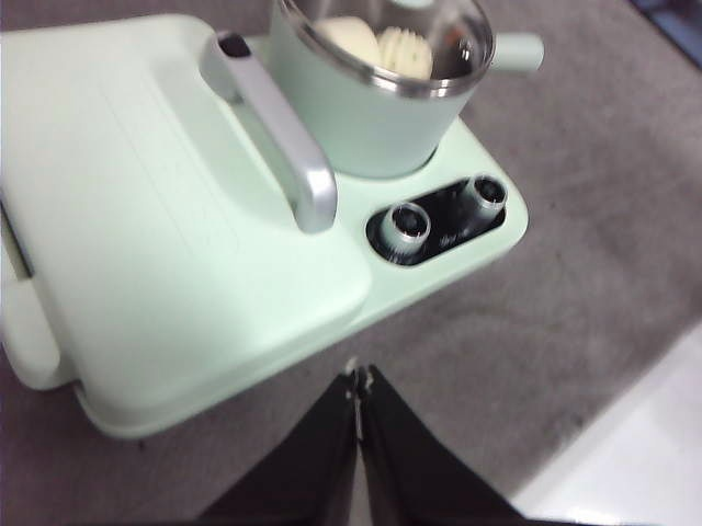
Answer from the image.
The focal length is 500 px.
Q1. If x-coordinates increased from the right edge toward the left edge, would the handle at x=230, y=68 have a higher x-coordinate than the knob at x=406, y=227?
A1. yes

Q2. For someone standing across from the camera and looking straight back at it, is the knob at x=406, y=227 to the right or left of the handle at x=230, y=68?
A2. left

